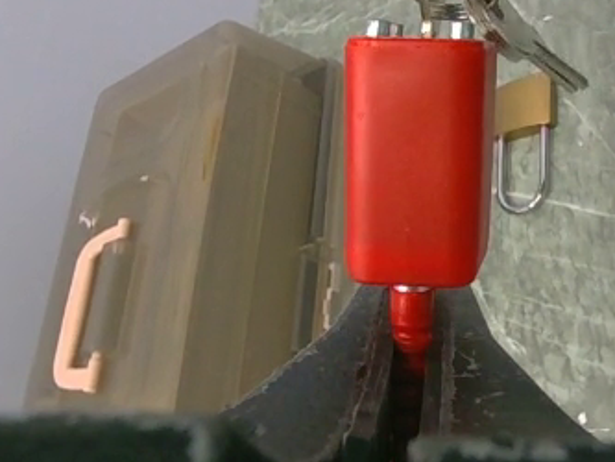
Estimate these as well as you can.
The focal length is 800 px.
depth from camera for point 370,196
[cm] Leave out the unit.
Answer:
9.7
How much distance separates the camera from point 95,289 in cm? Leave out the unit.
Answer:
61.1
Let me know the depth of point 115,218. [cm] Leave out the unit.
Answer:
62.7
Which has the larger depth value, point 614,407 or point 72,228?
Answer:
point 72,228
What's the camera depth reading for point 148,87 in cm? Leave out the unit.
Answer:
66.7
